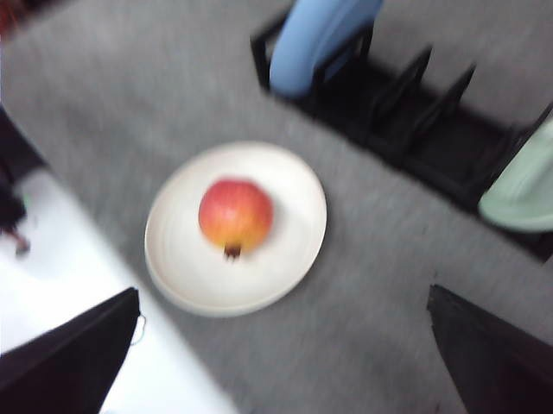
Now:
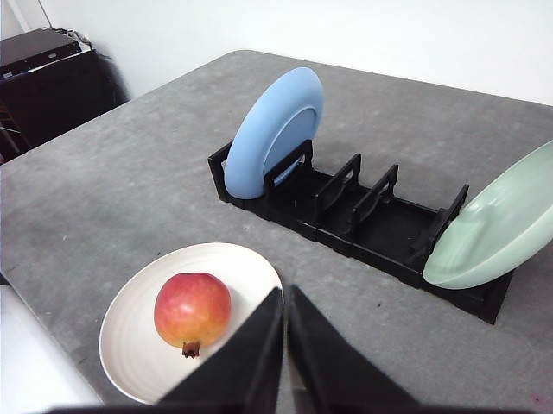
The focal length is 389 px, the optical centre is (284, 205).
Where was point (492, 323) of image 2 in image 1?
[544, 260]
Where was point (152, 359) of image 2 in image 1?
[195, 259]
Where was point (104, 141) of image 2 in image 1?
[133, 8]
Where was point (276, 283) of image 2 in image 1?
[319, 194]
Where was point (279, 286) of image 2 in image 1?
[322, 198]
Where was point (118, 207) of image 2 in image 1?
[153, 92]
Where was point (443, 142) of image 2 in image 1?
[530, 35]
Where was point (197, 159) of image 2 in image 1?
[236, 38]
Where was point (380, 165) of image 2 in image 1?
[448, 57]
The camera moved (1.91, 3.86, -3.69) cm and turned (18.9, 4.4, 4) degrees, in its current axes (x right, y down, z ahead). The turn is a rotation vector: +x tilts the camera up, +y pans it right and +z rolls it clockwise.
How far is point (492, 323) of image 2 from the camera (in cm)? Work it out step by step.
In image 1: (544, 260)
Lens distortion: small
Corrected for the turn = (544, 260) rotated by (-18.9, -4.4, -4) degrees = (533, 377)
Parallax in y = 377 - 323 = 54 px
Pixels from centre = 377 - 205 = 172 px
Depth = (focal length × move down - pixels from centre × move ahead) / parallax = (389 × 3.86 - 172 × (-3.69)) / 54 = (1501.54 - (-634.68)) / 54 = 2136.22 / 54 = 39.6 cm
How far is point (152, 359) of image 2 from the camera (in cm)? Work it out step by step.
In image 1: (195, 259)
Lens distortion: small
Corrected for the turn = (195, 259) rotated by (-18.9, -4.4, -4) degrees = (160, 413)
Parallax in y = 413 - 359 = 54 px
Pixels from centre = 413 - 205 = 208 px
Depth = (focal length × move down - pixels from centre × move ahead) / parallax = (389 × 3.86 - 208 × (-3.69)) / 54 = (1501.54 - (-767.52)) / 54 = 2269.06 / 54 = 42.0 cm
